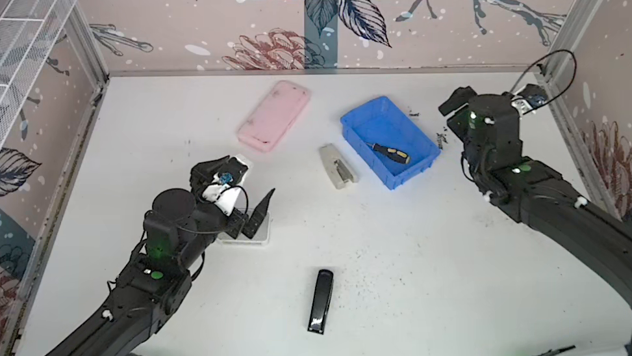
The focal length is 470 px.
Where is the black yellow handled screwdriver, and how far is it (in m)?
(399, 155), 1.036 m
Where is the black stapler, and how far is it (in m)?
(317, 319), 0.810 m
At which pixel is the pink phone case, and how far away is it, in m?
(271, 114), 1.131 m
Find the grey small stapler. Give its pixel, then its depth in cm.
(340, 174), 100.2 cm
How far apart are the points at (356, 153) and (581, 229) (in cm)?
56.5
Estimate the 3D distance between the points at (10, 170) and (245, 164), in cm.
53.1
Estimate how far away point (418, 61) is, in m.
1.254
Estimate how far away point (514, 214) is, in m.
0.626
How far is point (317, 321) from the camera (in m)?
0.808
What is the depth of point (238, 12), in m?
1.139
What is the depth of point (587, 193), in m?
1.016
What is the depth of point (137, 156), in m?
1.077
